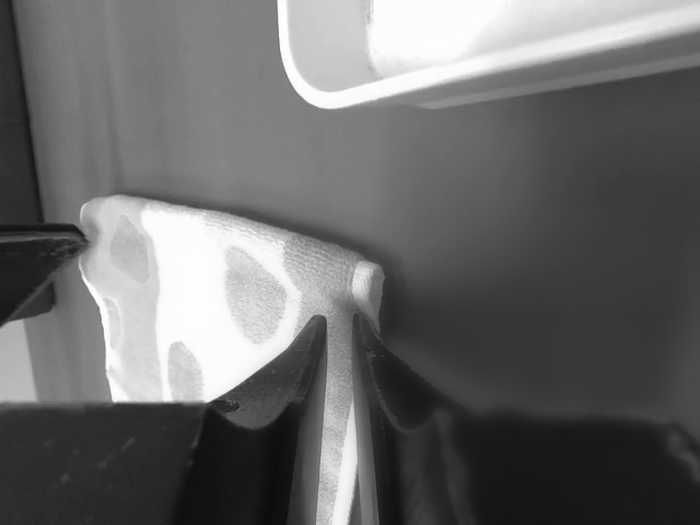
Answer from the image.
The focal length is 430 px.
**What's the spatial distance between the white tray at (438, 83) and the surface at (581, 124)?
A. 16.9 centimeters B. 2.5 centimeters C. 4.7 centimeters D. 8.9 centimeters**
C

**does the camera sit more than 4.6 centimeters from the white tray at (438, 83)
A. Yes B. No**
A

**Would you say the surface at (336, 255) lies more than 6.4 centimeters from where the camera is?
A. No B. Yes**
B

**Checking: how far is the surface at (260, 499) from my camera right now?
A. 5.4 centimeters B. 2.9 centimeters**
A

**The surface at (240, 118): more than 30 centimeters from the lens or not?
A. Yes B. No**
B

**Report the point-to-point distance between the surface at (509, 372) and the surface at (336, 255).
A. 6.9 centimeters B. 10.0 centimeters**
A

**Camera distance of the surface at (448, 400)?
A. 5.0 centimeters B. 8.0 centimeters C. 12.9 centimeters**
B

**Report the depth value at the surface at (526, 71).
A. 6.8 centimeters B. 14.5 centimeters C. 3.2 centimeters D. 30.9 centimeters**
A

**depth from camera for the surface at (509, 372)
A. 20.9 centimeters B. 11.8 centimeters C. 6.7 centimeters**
B

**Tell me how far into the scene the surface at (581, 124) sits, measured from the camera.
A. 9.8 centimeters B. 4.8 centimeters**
A

